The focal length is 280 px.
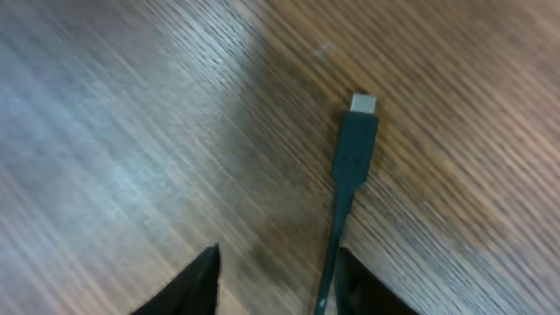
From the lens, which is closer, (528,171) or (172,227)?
(528,171)

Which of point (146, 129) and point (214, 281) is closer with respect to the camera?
point (214, 281)

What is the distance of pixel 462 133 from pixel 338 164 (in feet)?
0.14

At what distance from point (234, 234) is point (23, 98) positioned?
0.11 metres

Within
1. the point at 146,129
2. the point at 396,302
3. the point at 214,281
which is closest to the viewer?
the point at 396,302

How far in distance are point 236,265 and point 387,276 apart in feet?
0.19

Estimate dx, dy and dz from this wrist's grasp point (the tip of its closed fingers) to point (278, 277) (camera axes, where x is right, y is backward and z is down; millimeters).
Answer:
(1, -14, 12)

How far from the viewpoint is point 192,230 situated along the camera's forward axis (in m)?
0.11

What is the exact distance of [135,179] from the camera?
4.60 inches

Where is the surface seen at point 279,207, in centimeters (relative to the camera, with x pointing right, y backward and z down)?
(0.1, -10.7, 1.9)

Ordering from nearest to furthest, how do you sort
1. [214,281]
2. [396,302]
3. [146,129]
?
[396,302] → [214,281] → [146,129]

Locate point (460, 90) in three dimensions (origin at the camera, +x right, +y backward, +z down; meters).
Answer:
(0.061, -0.094, -0.022)

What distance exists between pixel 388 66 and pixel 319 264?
2.97 inches

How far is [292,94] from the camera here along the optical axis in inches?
4.08

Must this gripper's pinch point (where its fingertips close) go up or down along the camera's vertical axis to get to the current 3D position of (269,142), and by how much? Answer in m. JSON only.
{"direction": "up", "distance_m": 0.040}

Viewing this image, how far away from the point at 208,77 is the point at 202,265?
0.07 m

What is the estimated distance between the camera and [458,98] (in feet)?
0.31

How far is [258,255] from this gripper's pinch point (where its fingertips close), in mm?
17

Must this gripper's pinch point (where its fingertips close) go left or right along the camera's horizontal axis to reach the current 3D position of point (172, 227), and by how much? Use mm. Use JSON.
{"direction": "left", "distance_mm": 42}

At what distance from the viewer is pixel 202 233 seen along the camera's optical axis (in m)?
0.11

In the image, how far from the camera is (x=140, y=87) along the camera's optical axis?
114mm

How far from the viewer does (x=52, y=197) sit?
0.408 feet

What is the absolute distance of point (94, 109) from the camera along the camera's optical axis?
0.12m

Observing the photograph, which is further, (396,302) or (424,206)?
(424,206)

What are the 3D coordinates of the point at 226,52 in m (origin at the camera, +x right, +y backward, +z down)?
(-0.019, -0.107, -0.039)

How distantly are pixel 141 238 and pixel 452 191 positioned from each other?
0.397 feet

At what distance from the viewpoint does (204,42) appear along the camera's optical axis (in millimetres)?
108
